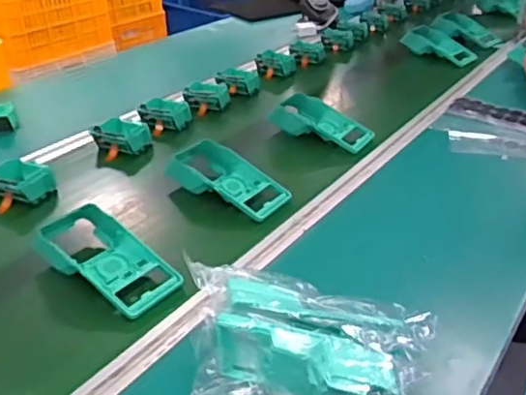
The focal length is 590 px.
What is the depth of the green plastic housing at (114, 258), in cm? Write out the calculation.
Endpoints: (56, 218), (157, 303)
Physical size ≈ 15.8 cm
Size in the image = √((157 − 56)² + (303 − 218)²) = 132 px
Distance = focal length × physical size ÷ size in the image = 590 × 15.8 ÷ 132 = 70.6 cm
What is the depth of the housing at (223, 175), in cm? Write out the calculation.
Endpoints: (176, 153), (281, 206)
Physical size ≈ 17.5 cm
Size in the image = √((281 − 176)² + (206 − 153)²) = 118 px
Distance = focal length × physical size ÷ size in the image = 590 × 17.5 ÷ 118 = 87.5 cm
